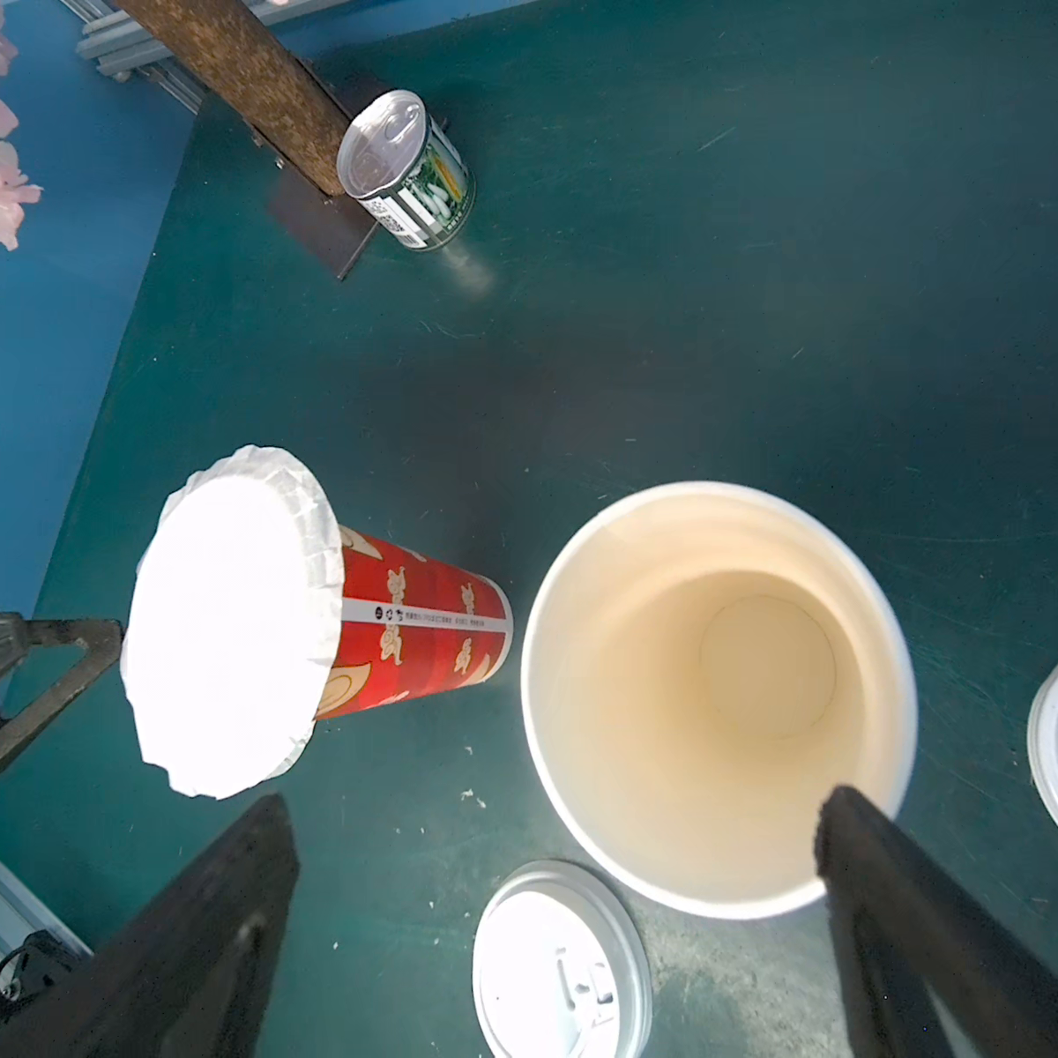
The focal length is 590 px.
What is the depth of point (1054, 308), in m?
0.27
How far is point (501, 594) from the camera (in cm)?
35.0
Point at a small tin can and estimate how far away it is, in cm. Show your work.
Location: (404, 170)
Edge pixels: (370, 211), (444, 136)
Size in the image = sqrt((444 - 370)**2 + (211 - 136)**2) = 105 px
Actual size ~ 6.8 cm
Depth = focal length * actual size / size in the image = 590 * 6.8 / 105 = 38.2 cm
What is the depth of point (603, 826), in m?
0.14
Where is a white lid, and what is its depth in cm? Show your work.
Location: (562, 986)
Edge pixels: (473, 959), (645, 959)
Size in the image = 645 - 473 = 172 px
Actual size ~ 8.6 cm
Depth = focal length * actual size / size in the image = 590 * 8.6 / 172 = 29.5 cm
